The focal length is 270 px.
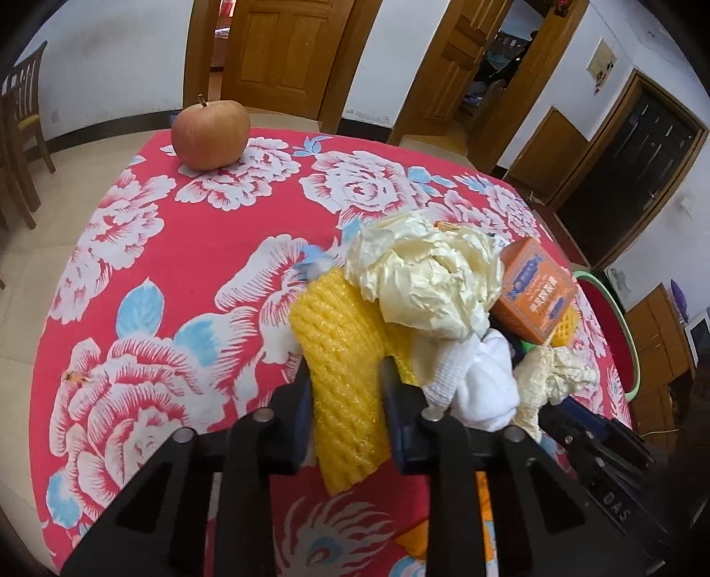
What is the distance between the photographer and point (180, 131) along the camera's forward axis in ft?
0.505

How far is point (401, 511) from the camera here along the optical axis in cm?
9.9

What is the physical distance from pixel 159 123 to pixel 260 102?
0.720 metres

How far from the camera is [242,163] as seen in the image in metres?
0.216

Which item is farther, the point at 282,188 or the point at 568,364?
the point at 282,188

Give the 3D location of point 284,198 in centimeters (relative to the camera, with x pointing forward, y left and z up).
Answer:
(20.0, 5.3, 7.5)

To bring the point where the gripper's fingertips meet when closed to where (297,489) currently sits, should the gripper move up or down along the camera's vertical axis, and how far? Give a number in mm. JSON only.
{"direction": "down", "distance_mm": 51}

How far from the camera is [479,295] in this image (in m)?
0.102

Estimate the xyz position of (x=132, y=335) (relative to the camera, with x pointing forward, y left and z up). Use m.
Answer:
(0.109, 0.117, -0.022)

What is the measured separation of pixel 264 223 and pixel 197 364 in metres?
0.107

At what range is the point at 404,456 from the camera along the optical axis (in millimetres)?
66

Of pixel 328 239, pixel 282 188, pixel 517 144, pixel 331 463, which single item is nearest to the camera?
pixel 331 463

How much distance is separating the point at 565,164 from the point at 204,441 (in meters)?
2.971

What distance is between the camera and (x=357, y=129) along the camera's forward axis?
1.505m

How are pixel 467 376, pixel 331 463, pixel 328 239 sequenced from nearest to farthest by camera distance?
pixel 331 463
pixel 467 376
pixel 328 239

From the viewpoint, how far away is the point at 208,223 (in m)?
0.166

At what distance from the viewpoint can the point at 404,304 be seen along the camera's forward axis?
101 mm

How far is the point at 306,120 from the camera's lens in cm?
154.1

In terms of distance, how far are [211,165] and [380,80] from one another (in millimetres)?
1570

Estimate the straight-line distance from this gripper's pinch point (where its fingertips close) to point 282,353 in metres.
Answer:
0.035

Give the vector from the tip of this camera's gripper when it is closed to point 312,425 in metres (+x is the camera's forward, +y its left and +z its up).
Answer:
(-0.033, 0.016, -0.017)

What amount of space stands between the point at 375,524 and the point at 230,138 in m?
0.269

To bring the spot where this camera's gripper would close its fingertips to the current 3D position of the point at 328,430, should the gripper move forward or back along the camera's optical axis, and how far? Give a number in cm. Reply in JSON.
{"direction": "back", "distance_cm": 3.5}

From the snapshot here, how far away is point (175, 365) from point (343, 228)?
14.4 centimetres

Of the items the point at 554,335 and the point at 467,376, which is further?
the point at 554,335

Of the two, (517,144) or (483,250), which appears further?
(517,144)

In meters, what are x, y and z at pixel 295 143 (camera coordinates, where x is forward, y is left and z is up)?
(0.259, 0.062, 0.163)
